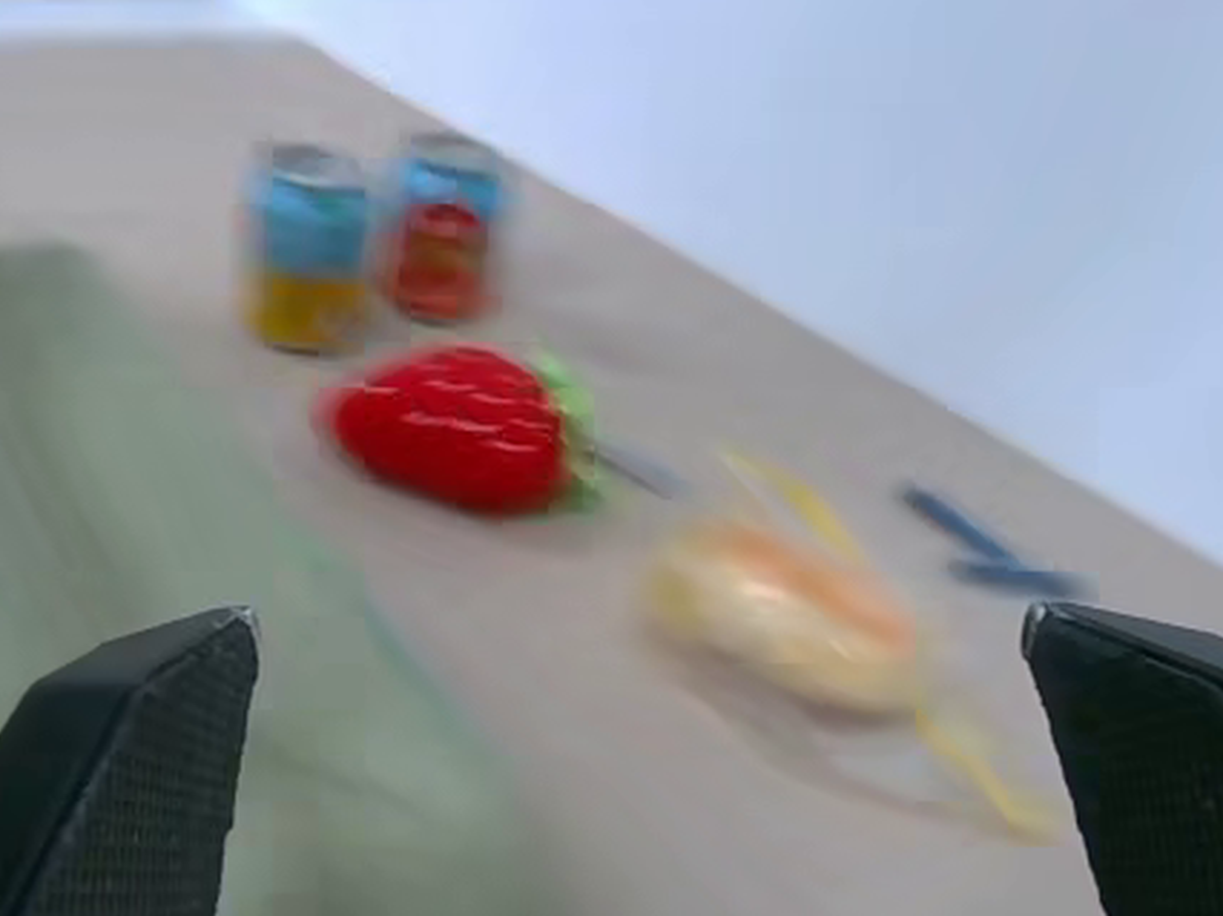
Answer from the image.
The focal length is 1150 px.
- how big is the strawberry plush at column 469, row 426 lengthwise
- 11.1 centimetres
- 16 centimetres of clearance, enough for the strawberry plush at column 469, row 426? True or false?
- True
